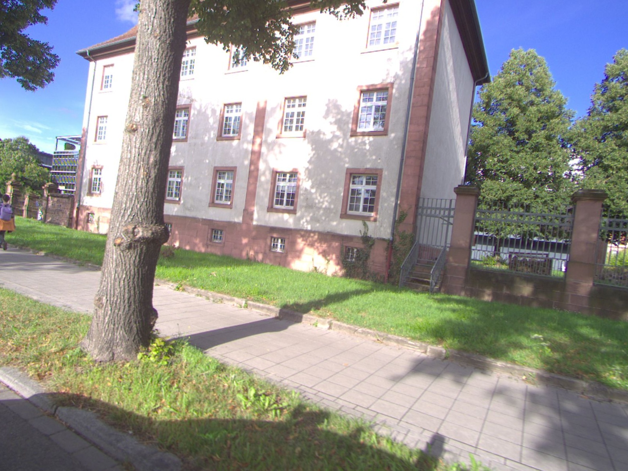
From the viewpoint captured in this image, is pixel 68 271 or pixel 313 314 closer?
pixel 313 314

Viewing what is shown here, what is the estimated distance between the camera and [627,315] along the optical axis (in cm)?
1154

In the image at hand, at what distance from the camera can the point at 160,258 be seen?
380 centimetres

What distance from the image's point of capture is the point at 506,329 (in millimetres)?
6915

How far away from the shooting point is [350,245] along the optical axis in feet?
52.1

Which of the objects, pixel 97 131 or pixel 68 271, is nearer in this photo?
pixel 68 271

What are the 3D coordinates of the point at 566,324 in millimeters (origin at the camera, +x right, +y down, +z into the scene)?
(5231, 1786, 8275)

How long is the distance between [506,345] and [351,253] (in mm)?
10397

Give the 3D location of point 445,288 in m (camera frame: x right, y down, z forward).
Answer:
(4.67, 1.83, 14.00)

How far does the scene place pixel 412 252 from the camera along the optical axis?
47.3 feet

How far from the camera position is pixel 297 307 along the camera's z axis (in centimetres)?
696

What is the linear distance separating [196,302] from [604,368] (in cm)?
632

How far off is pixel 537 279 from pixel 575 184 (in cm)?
1832

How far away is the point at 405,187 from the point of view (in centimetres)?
1499

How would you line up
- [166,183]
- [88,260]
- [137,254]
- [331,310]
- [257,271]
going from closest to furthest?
[137,254]
[166,183]
[331,310]
[88,260]
[257,271]

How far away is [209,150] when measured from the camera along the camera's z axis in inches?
792

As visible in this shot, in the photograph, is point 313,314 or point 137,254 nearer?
point 137,254

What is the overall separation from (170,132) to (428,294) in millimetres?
9466

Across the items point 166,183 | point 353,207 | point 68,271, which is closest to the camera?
point 166,183

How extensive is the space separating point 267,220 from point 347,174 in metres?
4.36

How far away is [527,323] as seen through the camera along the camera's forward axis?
305 inches

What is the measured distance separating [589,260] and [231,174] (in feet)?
49.0

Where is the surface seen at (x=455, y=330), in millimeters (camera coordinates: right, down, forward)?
(2261, 1467, 6311)
